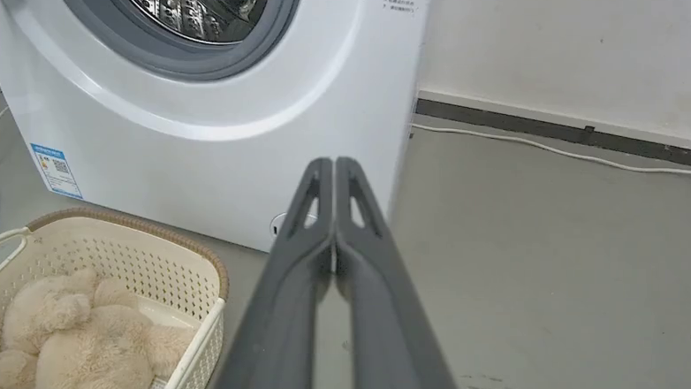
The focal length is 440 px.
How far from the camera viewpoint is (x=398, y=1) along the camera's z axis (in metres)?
0.385

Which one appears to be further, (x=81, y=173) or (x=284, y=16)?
(x=81, y=173)

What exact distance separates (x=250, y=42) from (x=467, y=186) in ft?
1.902

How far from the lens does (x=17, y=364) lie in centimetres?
48.5

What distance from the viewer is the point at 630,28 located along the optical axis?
0.826 meters

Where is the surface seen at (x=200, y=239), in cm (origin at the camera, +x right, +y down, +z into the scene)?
(-24.3, 7.4, 73.0)

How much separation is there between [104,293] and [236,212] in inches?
7.95

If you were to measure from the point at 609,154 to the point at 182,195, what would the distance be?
910mm

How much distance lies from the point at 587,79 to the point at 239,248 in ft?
2.574

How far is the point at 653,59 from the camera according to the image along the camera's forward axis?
855mm

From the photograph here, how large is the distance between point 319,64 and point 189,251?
289 mm

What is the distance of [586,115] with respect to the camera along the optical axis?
96.7 cm

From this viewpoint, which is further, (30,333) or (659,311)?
(659,311)

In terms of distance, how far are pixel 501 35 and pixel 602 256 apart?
468mm

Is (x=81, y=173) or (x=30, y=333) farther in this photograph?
(x=81, y=173)

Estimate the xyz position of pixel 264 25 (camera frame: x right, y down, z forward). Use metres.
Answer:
(-0.087, -0.184, 0.452)

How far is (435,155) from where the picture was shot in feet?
3.192

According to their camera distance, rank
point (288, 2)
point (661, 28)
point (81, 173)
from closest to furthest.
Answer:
point (288, 2) → point (81, 173) → point (661, 28)

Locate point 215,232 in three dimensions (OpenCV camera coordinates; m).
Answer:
(-0.209, 0.059, 0.699)

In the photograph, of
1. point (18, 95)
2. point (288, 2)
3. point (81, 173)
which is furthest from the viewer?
point (81, 173)

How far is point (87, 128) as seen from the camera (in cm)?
61.6

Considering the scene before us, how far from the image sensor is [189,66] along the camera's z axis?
51.8cm

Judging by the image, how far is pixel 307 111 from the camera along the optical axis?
49.4cm
